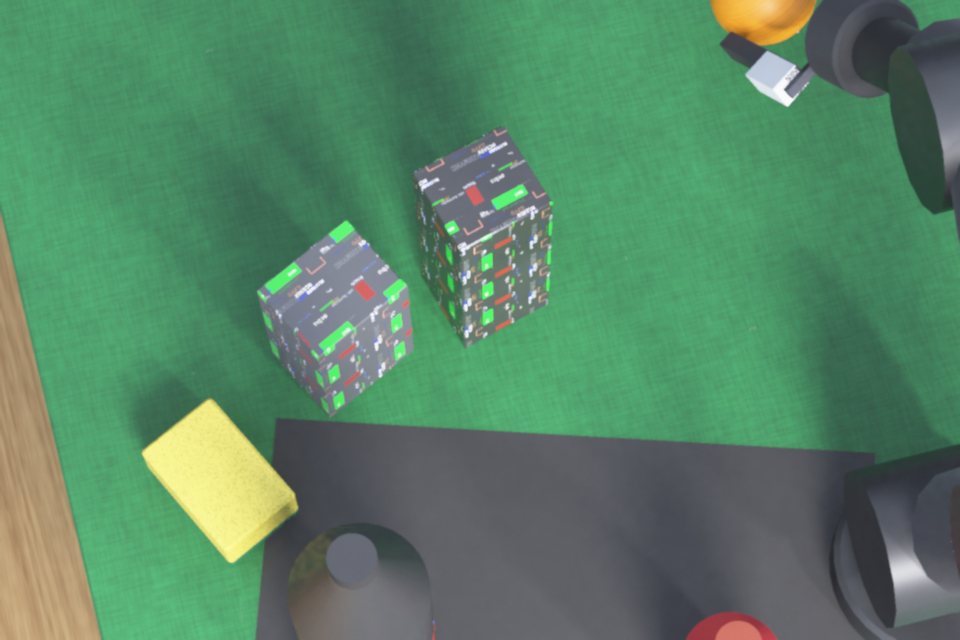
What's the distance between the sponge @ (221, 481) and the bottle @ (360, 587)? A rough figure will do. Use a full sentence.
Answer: The real-world distance between the sponge @ (221, 481) and the bottle @ (360, 587) is approximately 32 cm.
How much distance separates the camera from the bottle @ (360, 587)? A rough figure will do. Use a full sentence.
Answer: The range from the camera to the bottle @ (360, 587) is 152 cm.
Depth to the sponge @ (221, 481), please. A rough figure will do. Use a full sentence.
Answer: The distance between the lens and the sponge @ (221, 481) is 181 cm.
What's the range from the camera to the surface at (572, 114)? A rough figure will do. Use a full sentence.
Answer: The camera depth at the surface at (572, 114) is 195 cm.
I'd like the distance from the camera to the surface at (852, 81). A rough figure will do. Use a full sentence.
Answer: The camera is separated from the surface at (852, 81) by 178 cm.
